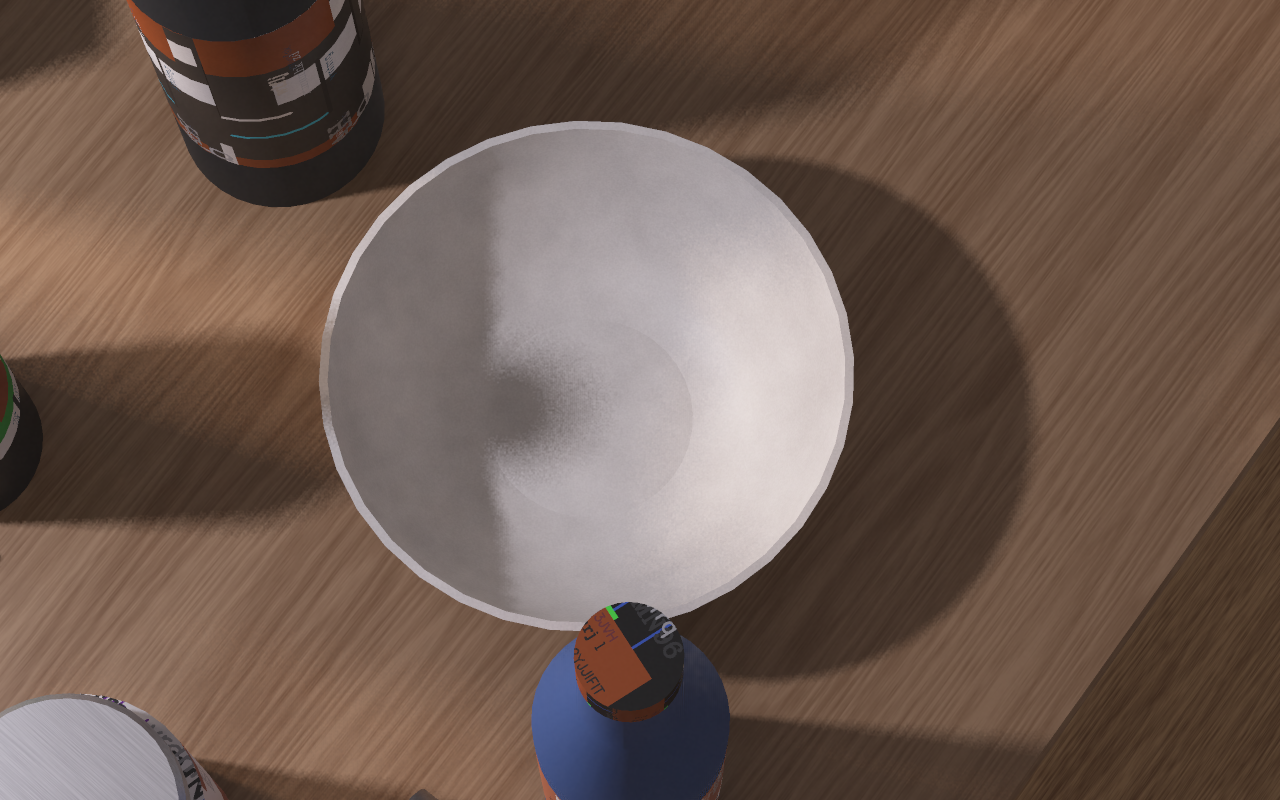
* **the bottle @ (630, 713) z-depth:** 30.6 inches
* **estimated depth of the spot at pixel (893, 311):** 41.4 inches
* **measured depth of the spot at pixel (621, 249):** 41.0 inches
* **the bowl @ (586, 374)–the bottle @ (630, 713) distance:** 11.0 inches
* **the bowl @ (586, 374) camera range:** 40.9 inches
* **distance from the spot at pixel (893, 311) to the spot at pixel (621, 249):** 4.0 inches
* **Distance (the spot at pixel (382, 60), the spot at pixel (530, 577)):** 8.4 inches
